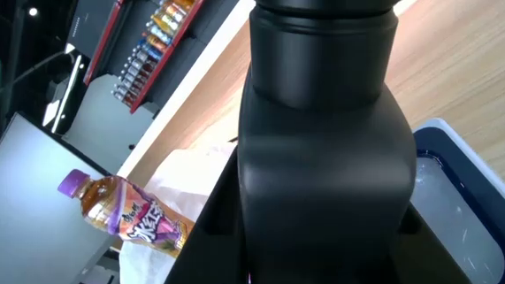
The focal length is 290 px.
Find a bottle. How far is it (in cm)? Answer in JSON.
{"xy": [123, 211], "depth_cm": 30.4}
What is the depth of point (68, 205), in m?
0.584
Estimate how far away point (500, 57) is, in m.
0.207
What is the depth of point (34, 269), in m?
0.699
